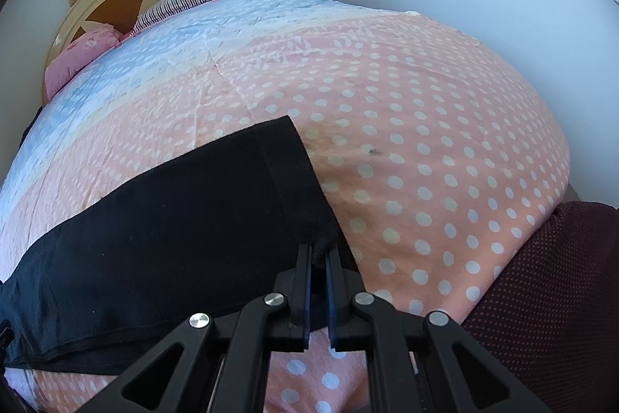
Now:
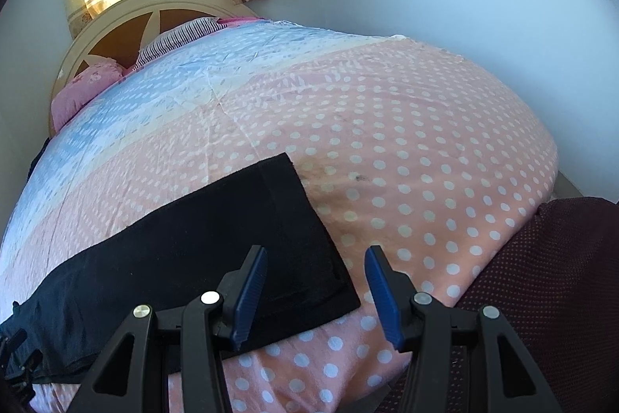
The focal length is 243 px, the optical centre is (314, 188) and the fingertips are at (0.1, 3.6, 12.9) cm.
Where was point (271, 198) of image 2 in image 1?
[267, 169]
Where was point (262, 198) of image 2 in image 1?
[256, 168]
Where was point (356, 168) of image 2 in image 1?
[369, 141]
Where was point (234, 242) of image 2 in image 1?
[221, 223]
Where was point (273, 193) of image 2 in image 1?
[269, 163]
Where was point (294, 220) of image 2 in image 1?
[295, 198]
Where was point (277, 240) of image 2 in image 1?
[275, 223]
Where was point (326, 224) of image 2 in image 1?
[332, 204]
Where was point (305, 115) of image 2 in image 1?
[311, 78]
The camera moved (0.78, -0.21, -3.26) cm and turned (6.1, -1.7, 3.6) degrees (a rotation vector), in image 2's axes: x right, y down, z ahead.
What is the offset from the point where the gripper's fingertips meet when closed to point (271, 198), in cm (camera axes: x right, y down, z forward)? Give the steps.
In image 1: (267, 169)
Lens distortion: small
Without the rotation = (267, 169) rotated by (-6.1, 1.7, -3.6) degrees = (274, 198)
Disparity in x = 274 - 271 = 3 px, too small to triangulate
Depth by eye ≈ 17.7 cm
Right of the camera = (x - centre x) × depth / focal length = (271 - 314) × 17.7 / 243 = -3.1 cm
Down from the camera = (y - centre y) × depth / focal length = (198 - 188) × 17.7 / 243 = 0.7 cm
Offset = (right, down, depth) - fingertips = (-3.1, 0.7, 17.7) - (0.1, 3.6, 12.9) = (-3.2, -2.9, 4.8) cm
Would closing now pinch that exact spot? no
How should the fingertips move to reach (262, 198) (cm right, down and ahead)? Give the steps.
In image 1: (256, 168)
Lens distortion: small
Without the rotation = (256, 168) rotated by (-6.1, 1.7, -3.6) degrees = (263, 197)
Disparity in x = 263 - 262 = 1 px, too small to triangulate
Depth by eye ≈ 17.7 cm
Right of the camera = (x - centre x) × depth / focal length = (262 - 314) × 17.7 / 243 = -3.8 cm
Down from the camera = (y - centre y) × depth / focal length = (198 - 188) × 17.7 / 243 = 0.7 cm
Offset = (right, down, depth) - fingertips = (-3.8, 0.7, 17.7) - (0.1, 3.6, 12.9) = (-3.9, -2.9, 4.8) cm
Would closing now pinch that exact spot? no
